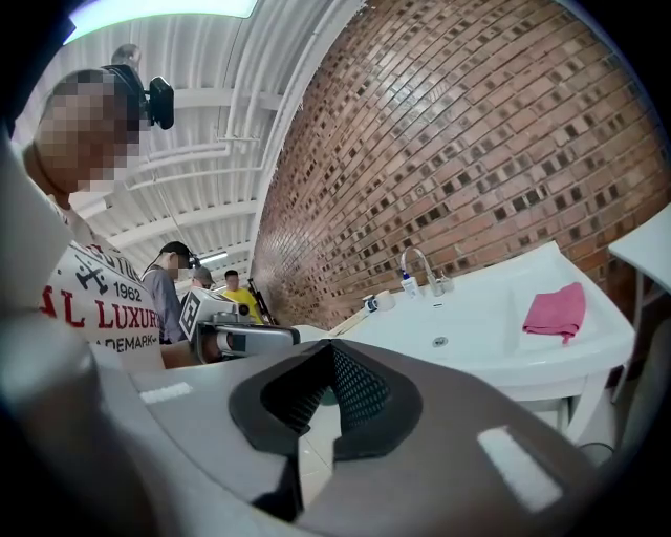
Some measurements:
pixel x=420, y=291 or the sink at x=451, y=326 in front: The sink at x=451, y=326
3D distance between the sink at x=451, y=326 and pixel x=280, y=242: 216.7 cm
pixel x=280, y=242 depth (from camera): 219.5 cm
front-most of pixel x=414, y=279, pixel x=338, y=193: Pixel x=414, y=279
